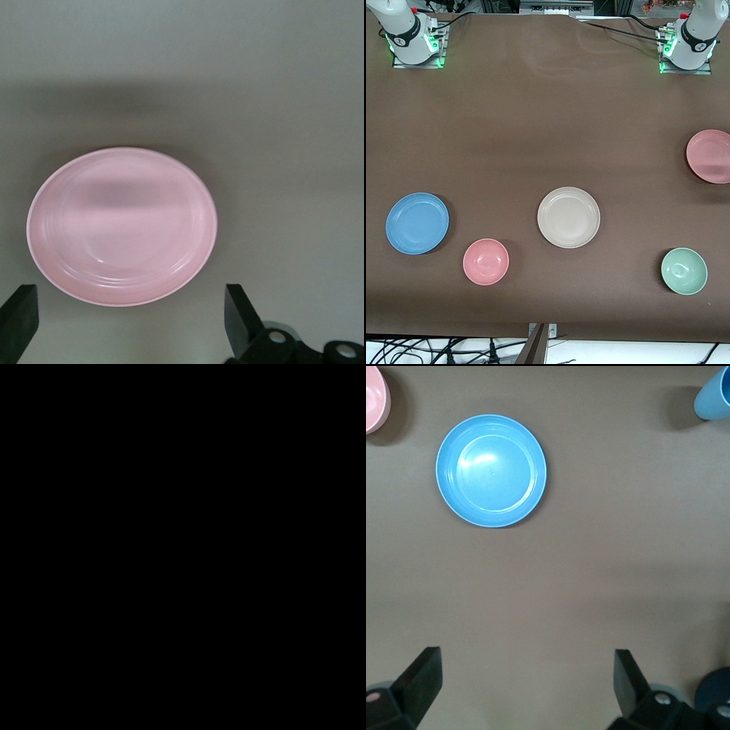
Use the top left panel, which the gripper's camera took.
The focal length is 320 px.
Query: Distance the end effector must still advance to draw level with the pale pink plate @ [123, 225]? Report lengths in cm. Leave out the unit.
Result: 18.7
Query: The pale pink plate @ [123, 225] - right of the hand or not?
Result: No.
